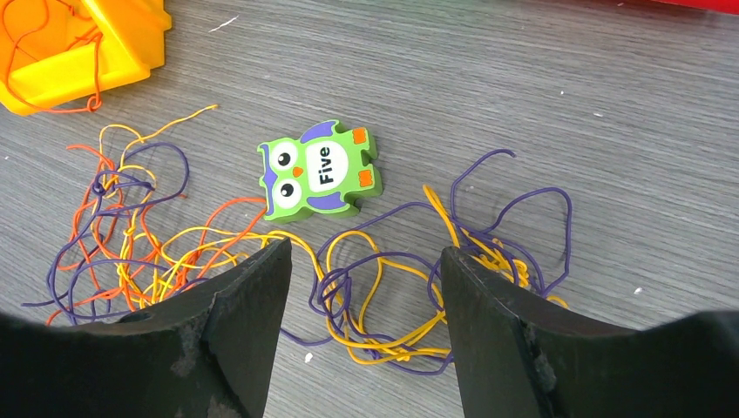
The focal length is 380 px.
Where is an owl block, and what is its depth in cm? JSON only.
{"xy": [322, 174], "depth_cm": 21.3}
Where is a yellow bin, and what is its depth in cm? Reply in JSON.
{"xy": [50, 78], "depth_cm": 25.8}
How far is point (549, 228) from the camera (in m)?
0.19
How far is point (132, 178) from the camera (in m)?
0.25
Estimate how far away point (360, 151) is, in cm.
20.9
